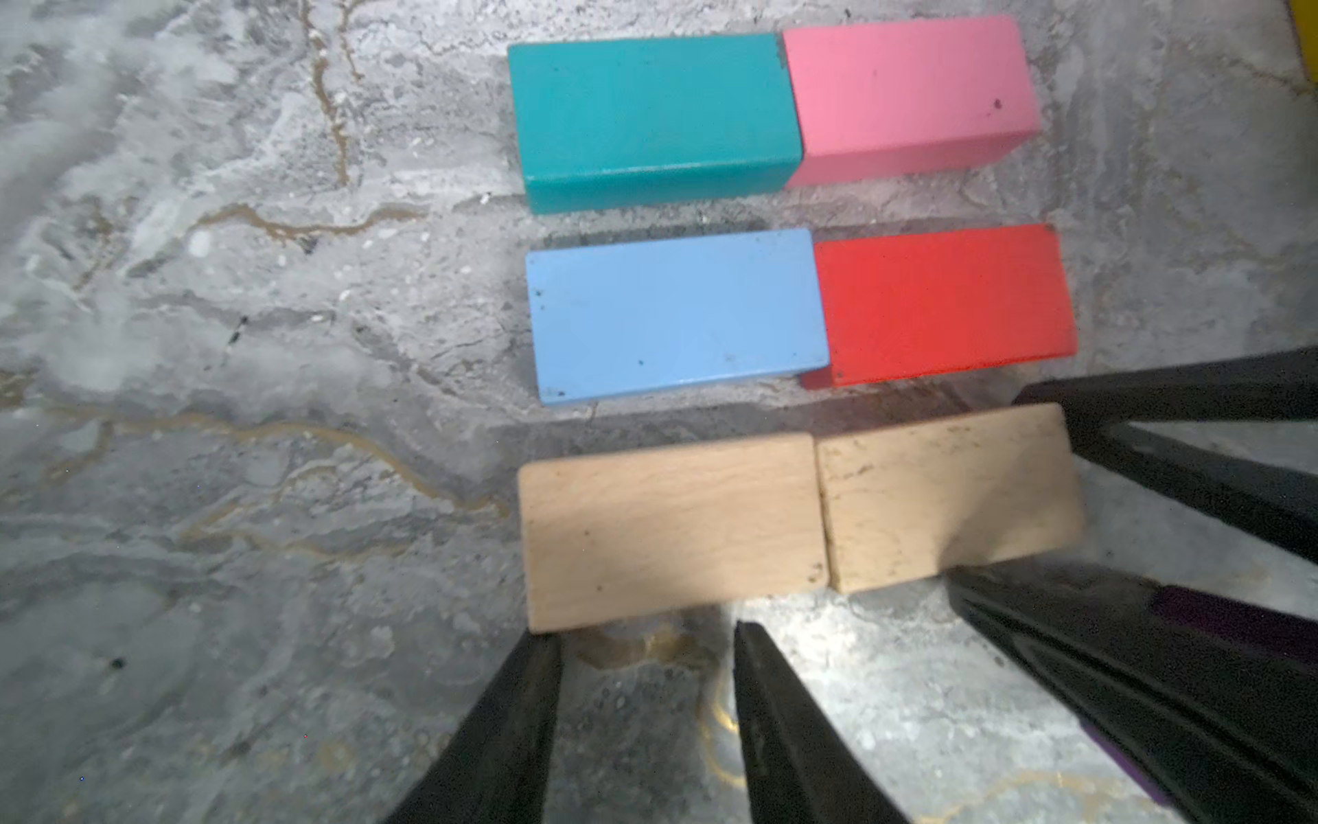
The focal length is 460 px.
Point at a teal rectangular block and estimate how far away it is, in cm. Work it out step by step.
Position in the image: (666, 118)
Edges: (517, 130), (795, 108)
Span in the image = √((795 - 517)² + (130 - 108)²) = 279 px
Actual span ≈ 5.9 cm
Depth = focal length × actual span / span in the image = 460 × 5.9 / 279 = 9.7 cm
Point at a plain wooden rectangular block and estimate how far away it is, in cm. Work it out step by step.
Position in the image: (652, 530)
Edges: (523, 548), (820, 515)
Span in the image = √((820 - 523)² + (548 - 515)²) = 299 px
Actual span ≈ 5.8 cm
Depth = focal length × actual span / span in the image = 460 × 5.8 / 299 = 8.9 cm
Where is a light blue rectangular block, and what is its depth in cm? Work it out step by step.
Position in the image: (652, 316)
Edges: (532, 329), (820, 300)
Span in the image = √((820 - 532)² + (329 - 300)²) = 289 px
Actual span ≈ 5.9 cm
Depth = focal length × actual span / span in the image = 460 × 5.9 / 289 = 9.4 cm
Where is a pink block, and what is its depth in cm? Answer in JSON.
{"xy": [913, 95], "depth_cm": 10.3}
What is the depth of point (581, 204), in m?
0.102
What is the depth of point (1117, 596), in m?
0.114
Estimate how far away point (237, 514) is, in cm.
9.2
